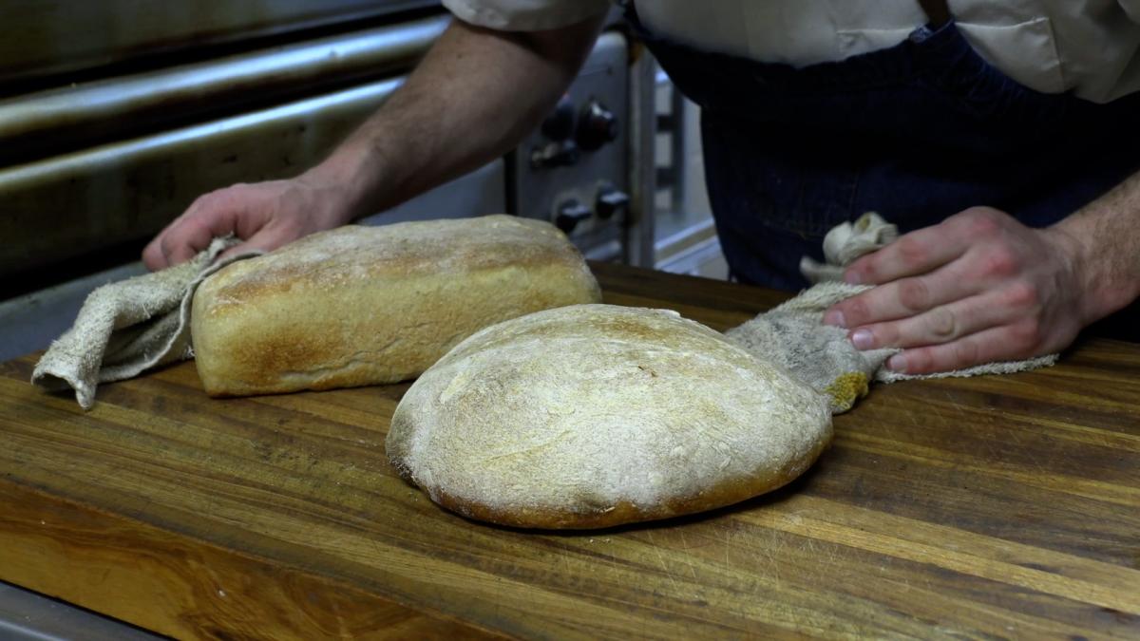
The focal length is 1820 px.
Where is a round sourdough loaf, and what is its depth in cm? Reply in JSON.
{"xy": [603, 421], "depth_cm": 104.6}
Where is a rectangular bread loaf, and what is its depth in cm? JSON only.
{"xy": [375, 301], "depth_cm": 123.2}
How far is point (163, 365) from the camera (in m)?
1.277
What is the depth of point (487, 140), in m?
1.573
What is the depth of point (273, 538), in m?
1.037
